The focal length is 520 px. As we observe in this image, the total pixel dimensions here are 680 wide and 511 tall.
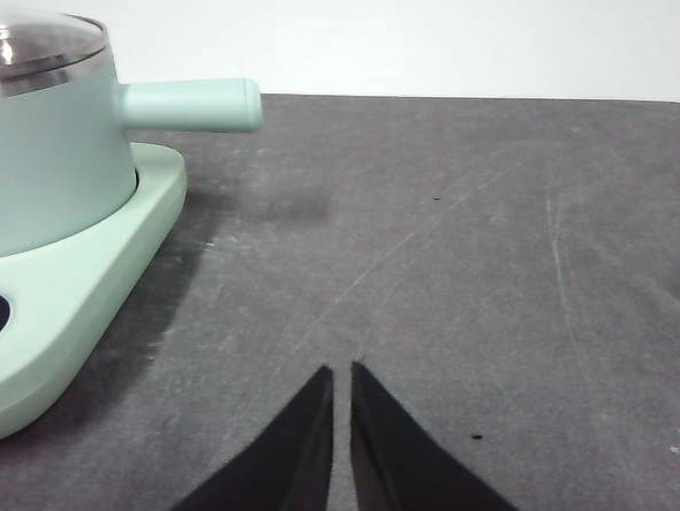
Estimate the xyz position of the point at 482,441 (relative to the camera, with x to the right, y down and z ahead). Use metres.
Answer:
(0.068, 0.089, 0.248)

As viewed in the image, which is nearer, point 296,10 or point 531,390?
point 531,390

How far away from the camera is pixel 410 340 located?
0.305 m

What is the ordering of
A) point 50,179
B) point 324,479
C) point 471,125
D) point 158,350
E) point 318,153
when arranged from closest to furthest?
point 324,479, point 50,179, point 158,350, point 318,153, point 471,125

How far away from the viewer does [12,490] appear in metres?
0.222

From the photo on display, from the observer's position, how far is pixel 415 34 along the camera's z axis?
65.6 centimetres

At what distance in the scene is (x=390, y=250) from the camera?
0.384 meters

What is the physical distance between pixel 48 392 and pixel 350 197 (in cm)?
28.6

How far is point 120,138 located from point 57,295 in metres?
0.108

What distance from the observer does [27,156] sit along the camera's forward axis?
256 millimetres

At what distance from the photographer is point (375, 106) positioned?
2.171 ft

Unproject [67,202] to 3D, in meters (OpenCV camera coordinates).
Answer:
(-0.147, -0.029, 0.281)

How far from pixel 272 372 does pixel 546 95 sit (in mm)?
581

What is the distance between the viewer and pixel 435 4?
636 millimetres

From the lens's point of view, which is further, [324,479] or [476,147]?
[476,147]

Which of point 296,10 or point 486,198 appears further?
point 296,10

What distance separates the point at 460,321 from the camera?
0.319 m

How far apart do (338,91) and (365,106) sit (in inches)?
2.36

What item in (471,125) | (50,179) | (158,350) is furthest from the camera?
(471,125)

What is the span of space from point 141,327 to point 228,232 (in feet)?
0.374

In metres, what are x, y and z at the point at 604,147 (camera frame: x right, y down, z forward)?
(0.281, -0.115, 0.555)

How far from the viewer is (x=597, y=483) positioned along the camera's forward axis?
0.230 metres

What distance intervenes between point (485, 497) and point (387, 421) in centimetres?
2.4
